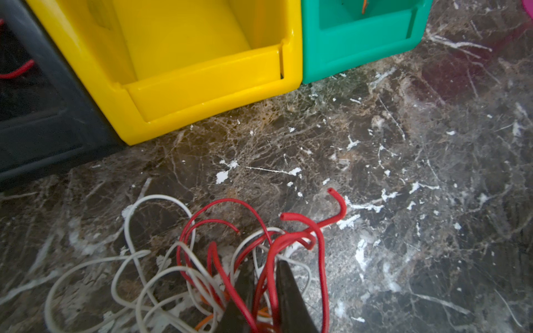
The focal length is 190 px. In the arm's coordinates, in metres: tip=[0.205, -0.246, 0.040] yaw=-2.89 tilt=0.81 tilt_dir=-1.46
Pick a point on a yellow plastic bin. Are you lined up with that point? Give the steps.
Yellow plastic bin: pixel (232, 57)
Spot straight below the gripper: (264, 271)
Offset right in the picture ≈ -0.022 m
Offset up in the picture ≈ 0.112 m
Picture right, in the arm's axes = (cos(yaw), sin(yaw)) = (cos(-2.89), sin(-2.89)) = (-0.969, -0.249)
Picture up, in the arm's axes = (-sin(yaw), cos(yaw)) = (0.249, -0.969)
Move = offset right × picture right + offset up × picture up = -0.022 × (-0.969, -0.249) + 0.112 × (0.249, -0.969) = (0.049, -0.103) m
Goal = tip + move = (0.205, -0.246) + (0.049, -0.103) = (0.254, -0.349) m
Length of the move = √(0.049² + (-0.103)²) = 0.114 m
Lined up (within 0.02 m)? 0.114 ≥ 0.02, so no
